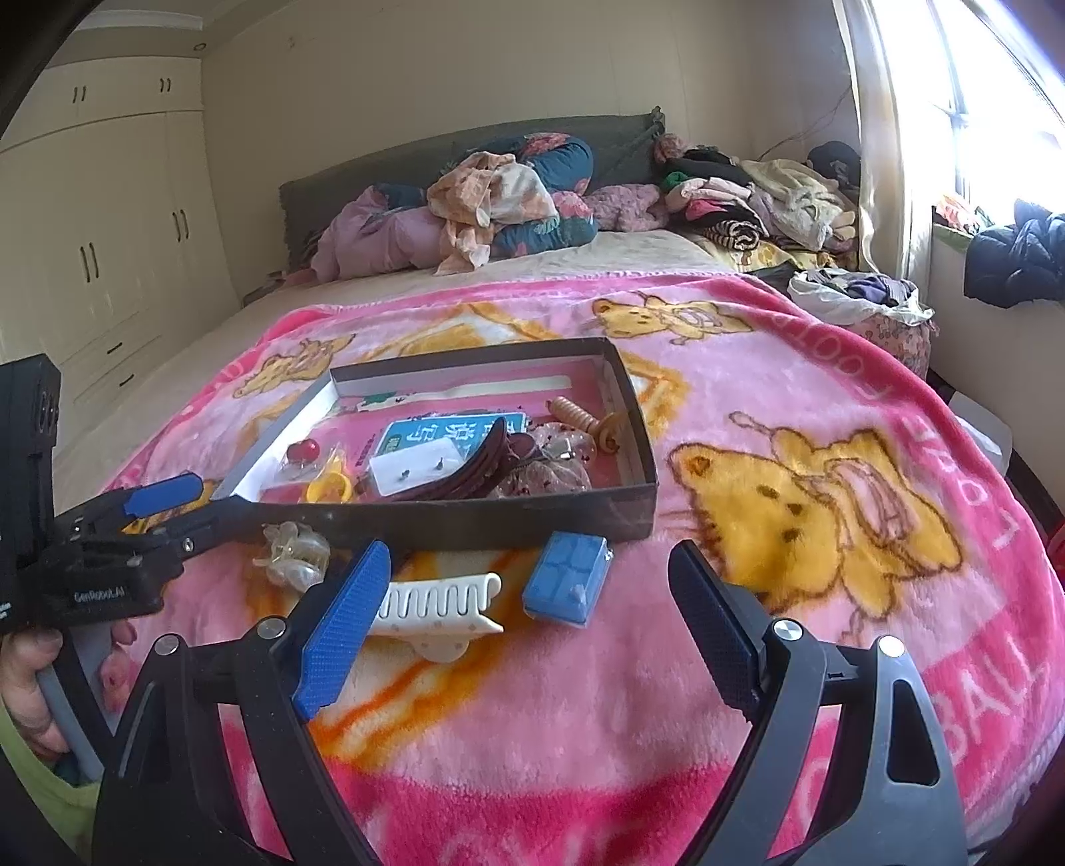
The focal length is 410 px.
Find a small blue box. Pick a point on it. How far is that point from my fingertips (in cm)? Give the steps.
Where the fingertips would meet: at (531, 551), depth ≈ 12.9 cm
Small blue box: at (566, 577), depth ≈ 18.2 cm
Ahead = object depth − fingertip depth = 18.2 − 12.9 = 5.3 cm
Right of the fingertips ≈ 1.7 cm
Down from the fingertips ≈ 2.8 cm
Total distance = √(ahead² + right² + down²) = √(5.3² + 1.7² + 2.8²) = 6.2 cm
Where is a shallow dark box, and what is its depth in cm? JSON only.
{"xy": [626, 520], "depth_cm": 21.1}
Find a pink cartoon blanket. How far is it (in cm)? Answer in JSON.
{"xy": [833, 414], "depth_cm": 28.5}
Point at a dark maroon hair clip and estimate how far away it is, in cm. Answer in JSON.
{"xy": [460, 477], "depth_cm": 25.5}
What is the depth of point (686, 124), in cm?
163.5
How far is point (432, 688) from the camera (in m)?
0.17
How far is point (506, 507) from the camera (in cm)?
20.6
